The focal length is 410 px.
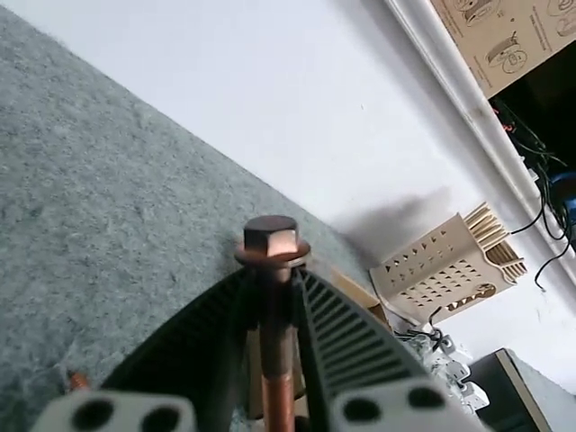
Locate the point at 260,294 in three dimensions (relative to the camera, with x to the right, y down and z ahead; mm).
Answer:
(-9, 24, 124)

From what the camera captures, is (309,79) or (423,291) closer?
(309,79)

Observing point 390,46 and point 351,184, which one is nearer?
point 390,46

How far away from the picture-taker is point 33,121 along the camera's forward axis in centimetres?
26.5

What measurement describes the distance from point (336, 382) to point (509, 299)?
3.398 feet

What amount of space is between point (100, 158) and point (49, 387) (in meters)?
0.163

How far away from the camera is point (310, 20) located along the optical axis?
16.50 inches

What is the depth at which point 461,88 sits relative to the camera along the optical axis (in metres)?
0.532

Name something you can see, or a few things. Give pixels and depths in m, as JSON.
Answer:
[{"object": "copper bolt", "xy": [271, 245], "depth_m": 0.120}]

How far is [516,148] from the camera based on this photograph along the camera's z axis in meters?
0.652

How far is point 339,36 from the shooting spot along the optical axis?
0.440m

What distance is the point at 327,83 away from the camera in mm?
480

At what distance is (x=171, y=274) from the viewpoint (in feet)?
0.905

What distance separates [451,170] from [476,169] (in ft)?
0.152

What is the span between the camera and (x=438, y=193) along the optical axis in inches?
27.31

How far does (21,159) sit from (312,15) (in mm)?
306

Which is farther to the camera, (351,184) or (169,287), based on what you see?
(351,184)

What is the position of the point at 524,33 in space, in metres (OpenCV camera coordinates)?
(0.298, -0.230, 0.512)
